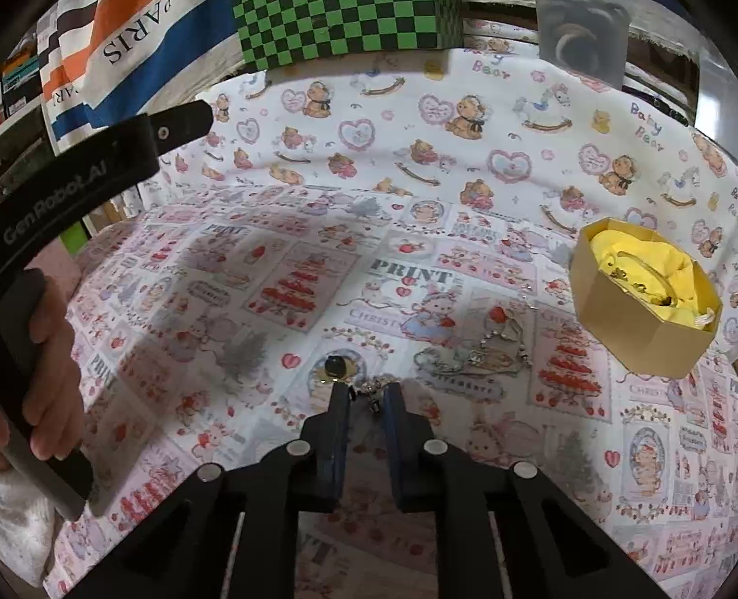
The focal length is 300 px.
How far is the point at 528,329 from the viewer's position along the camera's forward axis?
0.495 ft

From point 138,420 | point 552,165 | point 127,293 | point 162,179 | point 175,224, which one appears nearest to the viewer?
point 138,420

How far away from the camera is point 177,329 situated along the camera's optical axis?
0.17 m

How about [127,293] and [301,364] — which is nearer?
[301,364]

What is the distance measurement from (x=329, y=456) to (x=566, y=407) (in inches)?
4.65

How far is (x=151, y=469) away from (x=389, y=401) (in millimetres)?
131

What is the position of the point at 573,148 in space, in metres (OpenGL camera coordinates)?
(0.156, 0.118, -0.163)

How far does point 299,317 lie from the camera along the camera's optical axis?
0.558 feet

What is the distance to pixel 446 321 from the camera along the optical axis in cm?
15.8

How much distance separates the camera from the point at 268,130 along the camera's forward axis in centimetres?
25.9

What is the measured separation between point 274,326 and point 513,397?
0.14 metres

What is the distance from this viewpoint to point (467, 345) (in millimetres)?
147

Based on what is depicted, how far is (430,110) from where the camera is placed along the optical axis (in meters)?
0.19

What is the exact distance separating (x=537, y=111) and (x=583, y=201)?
0.274 feet

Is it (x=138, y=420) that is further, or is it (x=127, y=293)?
(x=127, y=293)

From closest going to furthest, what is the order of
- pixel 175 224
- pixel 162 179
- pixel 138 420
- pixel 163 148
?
pixel 163 148 → pixel 138 420 → pixel 175 224 → pixel 162 179

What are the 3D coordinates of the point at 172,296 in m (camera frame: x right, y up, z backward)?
(-0.150, 0.004, -0.190)

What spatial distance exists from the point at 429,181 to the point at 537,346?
0.17 m

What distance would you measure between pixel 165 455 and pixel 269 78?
314 millimetres

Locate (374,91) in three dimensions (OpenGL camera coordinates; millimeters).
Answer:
(5, 172, -198)

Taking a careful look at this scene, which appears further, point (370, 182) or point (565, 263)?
point (370, 182)

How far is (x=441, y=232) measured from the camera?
0.22 metres

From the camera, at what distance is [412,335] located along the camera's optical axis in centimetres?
15.4
